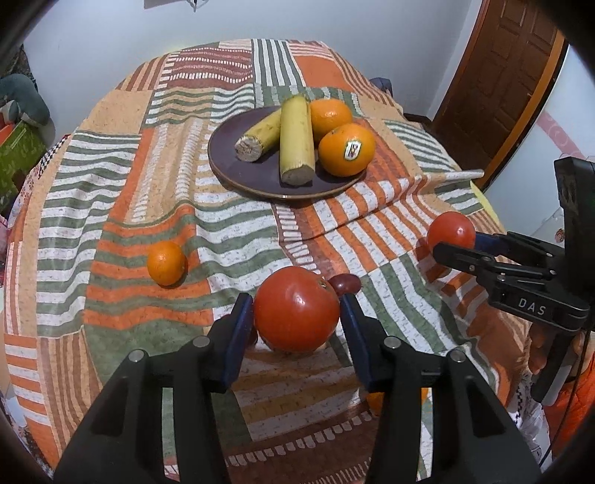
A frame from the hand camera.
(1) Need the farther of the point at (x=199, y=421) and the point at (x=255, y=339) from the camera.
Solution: The point at (x=255, y=339).
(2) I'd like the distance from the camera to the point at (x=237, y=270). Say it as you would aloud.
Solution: Seven inches.
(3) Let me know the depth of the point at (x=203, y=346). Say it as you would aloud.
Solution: Three inches.
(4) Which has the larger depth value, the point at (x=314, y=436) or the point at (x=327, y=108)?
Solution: The point at (x=327, y=108).
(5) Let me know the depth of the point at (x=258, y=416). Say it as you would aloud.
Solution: Four inches.
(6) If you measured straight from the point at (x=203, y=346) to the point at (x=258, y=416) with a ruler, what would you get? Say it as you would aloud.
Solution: Three inches.
